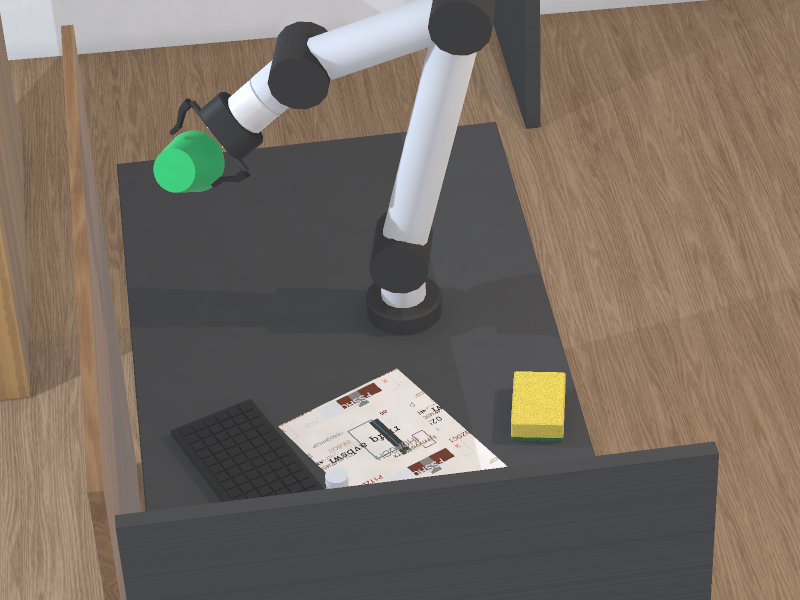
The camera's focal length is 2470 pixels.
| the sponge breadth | 7 cm |
